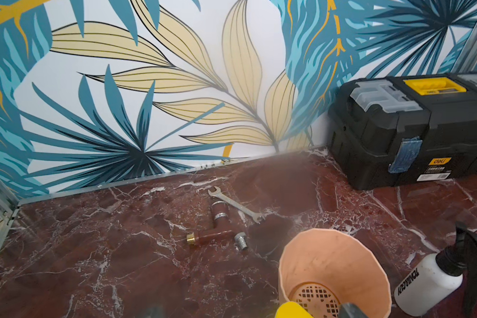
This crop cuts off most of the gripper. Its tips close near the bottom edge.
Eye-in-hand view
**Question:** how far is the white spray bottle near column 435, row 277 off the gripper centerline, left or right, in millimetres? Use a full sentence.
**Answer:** The left/right displacement of the white spray bottle near column 435, row 277 relative to the tool tip is 254 mm to the right.

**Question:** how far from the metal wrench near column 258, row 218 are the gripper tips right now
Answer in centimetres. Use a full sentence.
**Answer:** The distance separating the metal wrench near column 258, row 218 from the fingertips is 42.2 cm.

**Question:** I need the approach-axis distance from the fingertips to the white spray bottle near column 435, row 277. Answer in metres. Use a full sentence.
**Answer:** Depth-wise, along the approach, the white spray bottle near column 435, row 277 lies in front of the fingers by 0.173 m.

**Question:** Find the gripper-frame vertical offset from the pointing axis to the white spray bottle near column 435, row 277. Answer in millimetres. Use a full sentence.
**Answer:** The TCP, moving up or down in the gripper's own frame to center on the white spray bottle near column 435, row 277, needs to go 175 mm down.

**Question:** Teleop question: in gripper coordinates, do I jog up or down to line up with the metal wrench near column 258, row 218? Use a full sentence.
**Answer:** In gripper coordinates, pointing straight at the metal wrench near column 258, row 218 requires the gripper to move down.

